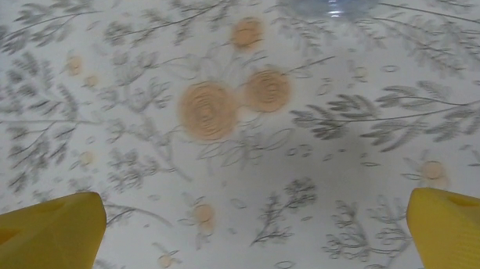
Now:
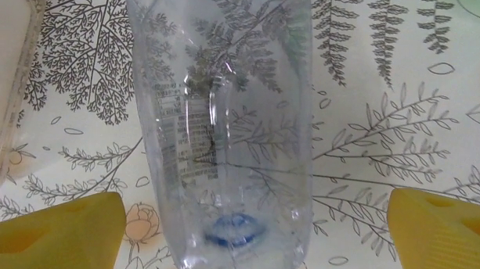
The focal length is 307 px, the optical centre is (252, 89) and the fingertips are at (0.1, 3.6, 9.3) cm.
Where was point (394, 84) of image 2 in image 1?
out of view
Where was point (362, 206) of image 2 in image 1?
[412, 28]
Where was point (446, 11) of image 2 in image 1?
out of view
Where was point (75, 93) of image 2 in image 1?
out of view
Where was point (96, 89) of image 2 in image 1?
out of view
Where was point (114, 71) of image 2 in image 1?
out of view
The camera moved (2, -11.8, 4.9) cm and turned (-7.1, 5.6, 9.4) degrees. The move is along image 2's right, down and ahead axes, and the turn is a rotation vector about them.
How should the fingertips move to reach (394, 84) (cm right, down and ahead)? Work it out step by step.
Match in image 1: out of view, so can't triangulate
Depth by eye ≈ 12.0 cm
Right of the camera = (x − centre x) × depth ÷ focal length = (394 − 252) × 12.0 ÷ 307 = 5.6 cm
Down from the camera = (y − centre y) × depth ÷ focal length = (84 − 89) × 12.0 ÷ 307 = -0.2 cm
Offset = (right, down, depth) − fingertips = (5.6, -0.2, 12.0) − (0.1, 3.6, 9.3) = (5.5, -3.8, 2.7) cm
Between the fingers? no
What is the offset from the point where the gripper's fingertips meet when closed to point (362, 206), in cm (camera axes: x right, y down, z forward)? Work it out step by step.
Match in image 1: (412, 28)
Lens distortion: small
Without the rotation = (412, 28) rotated by (7.1, -5.6, -9.4) degrees = (366, -32)
Parallax in y = -32 − 206 = -238 px
Pixels from centre = -32 − 89 = -121 px
Depth = (focal length × move down − pixels from centre × move ahead) ÷ parallax = (307 × (-11.8) − (-121) × 4.9) ÷ (-238) = (-3622.6 − (-592.9)) ÷ (-238) = -3029.7 ÷ (-238) = 12.7 cm
Right of the camera = (x − centre x) × depth ÷ focal length = (362 − 252) × 12.7 ÷ 307 = 4.6 cm
Down from the camera = (y − centre y) × depth ÷ focal length = (206 − 89) × 12.7 ÷ 307 = 4.8 cm
Offset = (right, down, depth) − fingertips = (4.6, 4.8, 12.7) − (0.1, 3.6, 9.3) = (4.5, 1.2, 3.4) cm
Between the fingers? no
